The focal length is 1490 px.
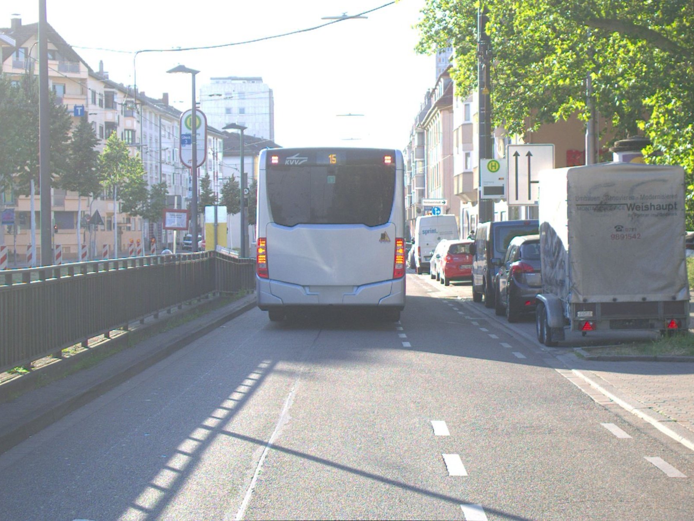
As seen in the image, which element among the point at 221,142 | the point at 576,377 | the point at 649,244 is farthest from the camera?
the point at 221,142

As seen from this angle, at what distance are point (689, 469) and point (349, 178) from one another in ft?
49.0

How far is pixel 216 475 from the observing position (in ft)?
31.5

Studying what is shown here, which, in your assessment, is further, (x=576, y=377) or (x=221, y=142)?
(x=221, y=142)

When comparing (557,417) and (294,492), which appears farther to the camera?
(557,417)

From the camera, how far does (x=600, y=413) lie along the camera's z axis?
13.4 m

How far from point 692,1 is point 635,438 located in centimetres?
2427

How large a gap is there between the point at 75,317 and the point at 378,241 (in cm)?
987

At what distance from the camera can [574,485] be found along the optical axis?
9.34 metres

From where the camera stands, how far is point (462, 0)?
173 feet

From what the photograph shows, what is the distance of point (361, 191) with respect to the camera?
24448 mm

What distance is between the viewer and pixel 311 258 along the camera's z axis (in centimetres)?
2450

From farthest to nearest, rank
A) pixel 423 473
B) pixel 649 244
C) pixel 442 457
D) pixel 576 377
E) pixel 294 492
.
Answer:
pixel 649 244 → pixel 576 377 → pixel 442 457 → pixel 423 473 → pixel 294 492

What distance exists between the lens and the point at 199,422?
12382mm

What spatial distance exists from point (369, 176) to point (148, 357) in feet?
26.3

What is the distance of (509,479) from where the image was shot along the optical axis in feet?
31.5

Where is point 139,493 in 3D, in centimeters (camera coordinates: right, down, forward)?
(-124, 138, 887)

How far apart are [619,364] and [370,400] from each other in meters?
5.23

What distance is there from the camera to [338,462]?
10.2m

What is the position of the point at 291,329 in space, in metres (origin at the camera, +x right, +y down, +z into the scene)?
(-0.94, 1.16, 25.20)

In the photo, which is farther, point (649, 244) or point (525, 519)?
point (649, 244)

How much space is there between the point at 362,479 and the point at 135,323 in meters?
10.0

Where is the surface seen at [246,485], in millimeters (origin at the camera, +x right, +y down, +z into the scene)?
(-622, 1376, 9175)
